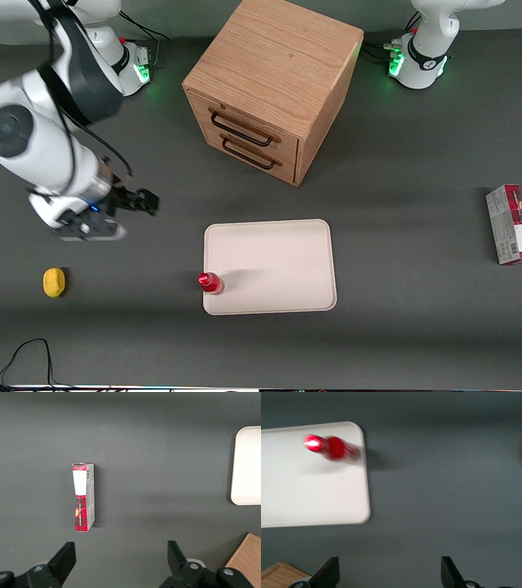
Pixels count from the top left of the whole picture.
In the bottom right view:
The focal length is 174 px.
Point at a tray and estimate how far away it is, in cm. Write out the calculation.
Position in the image: (297, 496)
Endpoints: (308, 425), (311, 525)
Size in pixels = sqrt((311 - 308)^2 + (525 - 425)^2) = 100 px
True size: about 27.0 cm
Distance from the camera = focal length * true size / size in pixels = 174 * 27.0 / 100 = 47.0 cm
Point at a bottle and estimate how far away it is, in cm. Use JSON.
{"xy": [334, 449], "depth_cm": 33.6}
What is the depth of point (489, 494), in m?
0.456
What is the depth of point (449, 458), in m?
0.450
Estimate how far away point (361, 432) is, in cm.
45.0
